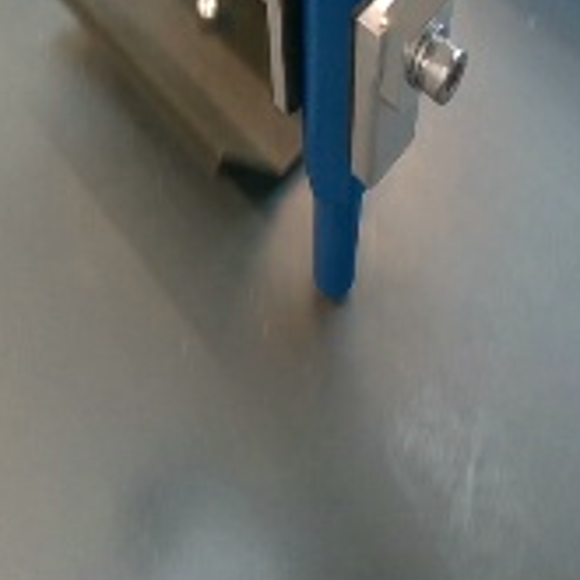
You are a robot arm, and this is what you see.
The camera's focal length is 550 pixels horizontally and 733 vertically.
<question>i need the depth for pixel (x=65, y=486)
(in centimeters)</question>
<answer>~18.1 cm.</answer>
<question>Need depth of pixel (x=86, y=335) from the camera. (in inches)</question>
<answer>~7.9 in.</answer>
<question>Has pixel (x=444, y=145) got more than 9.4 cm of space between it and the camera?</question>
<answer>Yes.</answer>
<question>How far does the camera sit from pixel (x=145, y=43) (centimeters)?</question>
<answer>~23.0 cm.</answer>
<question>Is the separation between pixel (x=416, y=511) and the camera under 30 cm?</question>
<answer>Yes.</answer>
